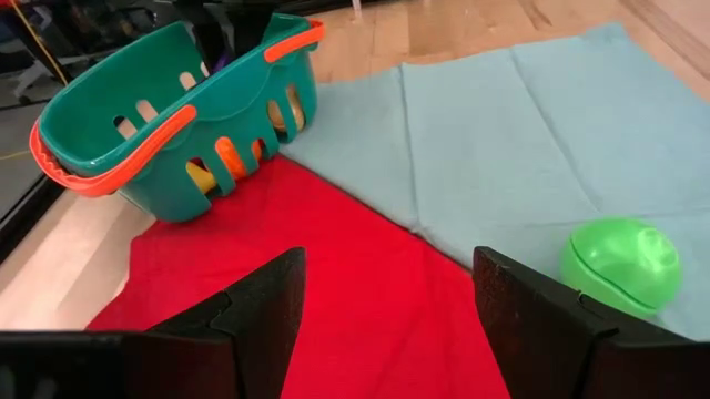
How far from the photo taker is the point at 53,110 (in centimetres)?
29.6

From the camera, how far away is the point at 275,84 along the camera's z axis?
29.0 cm

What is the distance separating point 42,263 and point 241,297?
1.159 ft

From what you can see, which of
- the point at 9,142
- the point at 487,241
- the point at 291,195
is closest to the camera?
the point at 487,241

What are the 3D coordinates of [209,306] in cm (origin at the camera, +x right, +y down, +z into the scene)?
(-2.9, 2.0, 6.9)

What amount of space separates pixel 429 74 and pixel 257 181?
0.207 m

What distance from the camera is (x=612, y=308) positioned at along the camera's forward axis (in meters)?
0.069

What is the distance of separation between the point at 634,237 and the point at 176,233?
30.0cm

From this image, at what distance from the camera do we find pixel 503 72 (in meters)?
0.348

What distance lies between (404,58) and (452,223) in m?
0.256

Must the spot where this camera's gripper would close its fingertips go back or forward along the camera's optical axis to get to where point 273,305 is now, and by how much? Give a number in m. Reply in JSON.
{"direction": "back", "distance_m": 0.033}

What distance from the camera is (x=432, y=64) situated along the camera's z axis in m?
0.386

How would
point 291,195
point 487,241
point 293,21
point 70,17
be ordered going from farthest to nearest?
point 70,17
point 293,21
point 291,195
point 487,241

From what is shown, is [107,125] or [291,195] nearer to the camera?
[291,195]

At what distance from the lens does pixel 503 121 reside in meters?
0.301

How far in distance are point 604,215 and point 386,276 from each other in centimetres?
14.0

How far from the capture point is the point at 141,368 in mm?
37

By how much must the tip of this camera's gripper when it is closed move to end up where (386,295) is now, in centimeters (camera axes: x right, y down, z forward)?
(0.7, 3.6, 10.5)

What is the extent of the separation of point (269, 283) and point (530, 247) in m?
0.183

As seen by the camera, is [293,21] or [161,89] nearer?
[293,21]

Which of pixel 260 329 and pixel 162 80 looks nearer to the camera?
pixel 260 329

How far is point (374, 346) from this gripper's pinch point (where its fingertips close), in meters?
0.103

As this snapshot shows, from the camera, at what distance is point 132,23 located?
11.503 feet

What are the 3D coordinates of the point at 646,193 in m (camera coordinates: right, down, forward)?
(0.183, -0.007, 0.226)

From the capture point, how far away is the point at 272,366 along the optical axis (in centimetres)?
7.7

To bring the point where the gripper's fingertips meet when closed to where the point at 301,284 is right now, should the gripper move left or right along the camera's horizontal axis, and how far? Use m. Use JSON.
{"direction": "left", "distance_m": 0.026}

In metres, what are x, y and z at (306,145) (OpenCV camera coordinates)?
(-0.048, -0.054, 0.334)
